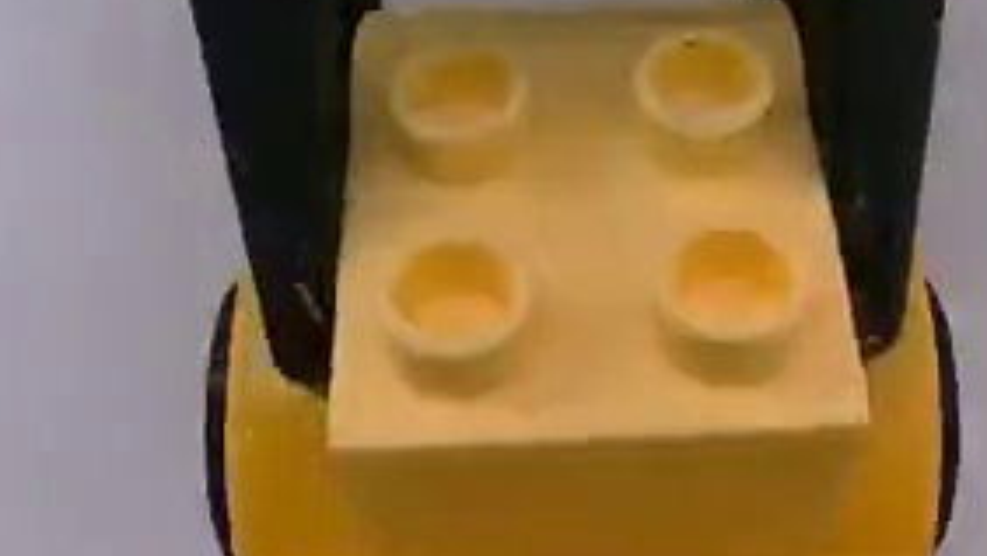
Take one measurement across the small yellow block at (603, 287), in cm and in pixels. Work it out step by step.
Real span ≈ 3.3 cm
Edges: (340, 294), (841, 281)
Apparent span = sqrt((841 - 340)^2 + (294 - 281)^2) = 501 px
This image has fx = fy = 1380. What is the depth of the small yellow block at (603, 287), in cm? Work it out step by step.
Distance = focal length * real span / apparent span = 1380 * 3.3 / 501 = 9.1 cm
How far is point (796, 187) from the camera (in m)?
0.09
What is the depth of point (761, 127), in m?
0.10
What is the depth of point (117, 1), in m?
0.19
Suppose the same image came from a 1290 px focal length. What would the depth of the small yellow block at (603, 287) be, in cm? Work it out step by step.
Distance = focal length * real span / apparent span = 1290 * 3.3 / 501 = 8.5 cm
